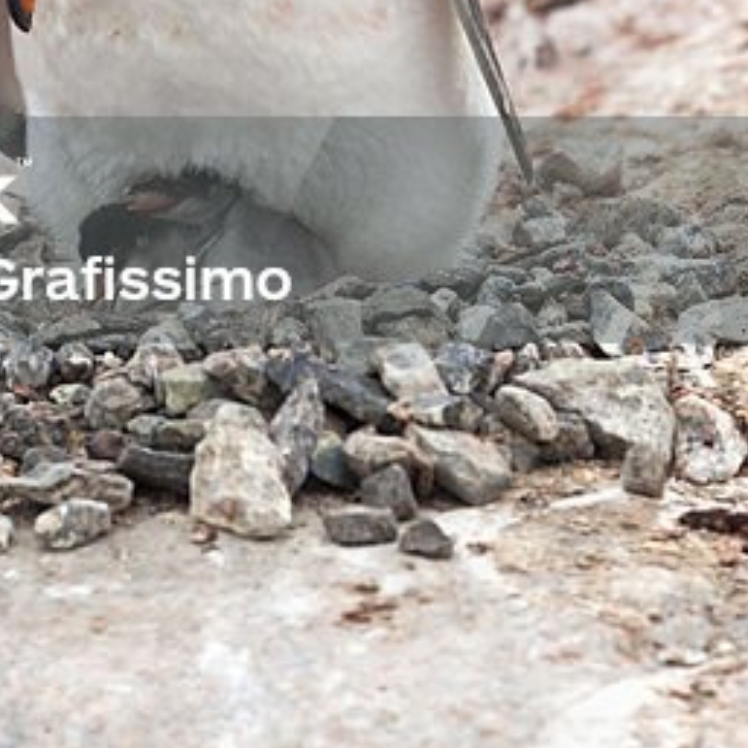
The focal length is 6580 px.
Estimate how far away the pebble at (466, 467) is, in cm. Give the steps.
Opposite edges: (407, 438), (511, 483)
Physical span ≈ 11.3 cm
Span in the image = √((511 - 407)² + (483 - 438)²) = 113 px
Depth = focal length × physical span / span in the image = 6580 × 11.3 / 113 = 658.0 cm
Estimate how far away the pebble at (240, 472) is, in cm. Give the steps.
Opposite edges: (240, 406), (240, 539)
Physical span ≈ 13.0 cm
Span in the image = 539 - 406 = 133 px
Depth = focal length × physical span / span in the image = 6580 × 13.0 / 133 = 643.2 cm
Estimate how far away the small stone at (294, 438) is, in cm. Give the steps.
Opposite edges: (312, 374), (293, 502)
Physical span ≈ 13.0 cm
Span in the image = √((312 - 293)² + (502 - 374)²) = 129 px
Depth = focal length × physical span / span in the image = 6580 × 13.0 / 129 = 663.1 cm
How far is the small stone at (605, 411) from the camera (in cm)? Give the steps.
Opposite edges: (542, 366), (662, 493)
Physical span ≈ 18.0 cm
Span in the image = √((662 - 542)² + (493 - 366)²) = 175 px
Depth = focal length × physical span / span in the image = 6580 × 18.0 / 175 = 676.8 cm
